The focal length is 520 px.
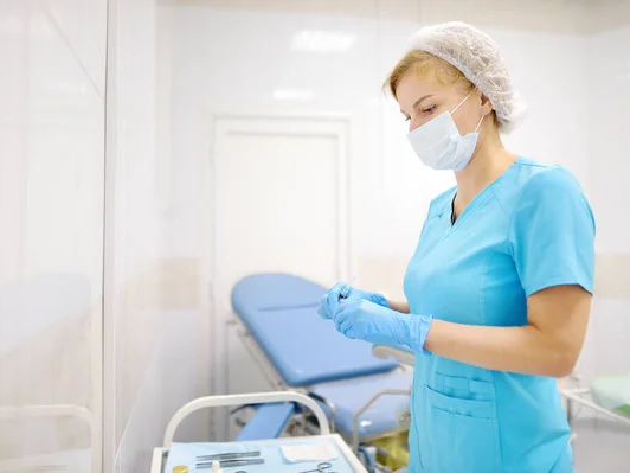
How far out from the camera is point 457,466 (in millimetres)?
1009

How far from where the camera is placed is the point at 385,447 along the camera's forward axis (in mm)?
2083

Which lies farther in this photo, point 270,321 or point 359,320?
point 270,321

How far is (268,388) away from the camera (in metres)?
3.07

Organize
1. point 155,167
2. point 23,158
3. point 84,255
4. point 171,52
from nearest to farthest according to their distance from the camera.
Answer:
point 23,158 < point 84,255 < point 155,167 < point 171,52

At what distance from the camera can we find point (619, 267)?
2922 millimetres

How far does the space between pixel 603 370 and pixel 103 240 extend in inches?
118

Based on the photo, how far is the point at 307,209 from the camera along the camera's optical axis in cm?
328

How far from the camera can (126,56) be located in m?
1.45

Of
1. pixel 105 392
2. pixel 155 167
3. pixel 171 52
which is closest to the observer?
pixel 105 392

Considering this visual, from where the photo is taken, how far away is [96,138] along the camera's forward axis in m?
1.10

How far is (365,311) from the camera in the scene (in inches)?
40.3

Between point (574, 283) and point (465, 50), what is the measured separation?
55 cm

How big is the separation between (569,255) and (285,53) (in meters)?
2.70

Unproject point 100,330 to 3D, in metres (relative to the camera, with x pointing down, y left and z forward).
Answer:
(0.21, 0.47, 1.14)

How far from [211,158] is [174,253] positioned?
608 millimetres

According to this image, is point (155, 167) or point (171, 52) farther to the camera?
point (171, 52)

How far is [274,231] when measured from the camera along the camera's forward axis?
323 centimetres

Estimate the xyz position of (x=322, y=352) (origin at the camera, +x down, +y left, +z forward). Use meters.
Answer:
(0.54, -0.04, 2.42)

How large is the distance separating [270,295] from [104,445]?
1617 mm

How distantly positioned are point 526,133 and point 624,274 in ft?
3.83

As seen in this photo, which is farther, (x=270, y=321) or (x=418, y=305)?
(x=270, y=321)

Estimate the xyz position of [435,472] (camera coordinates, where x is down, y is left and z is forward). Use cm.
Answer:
(49, -25, 106)
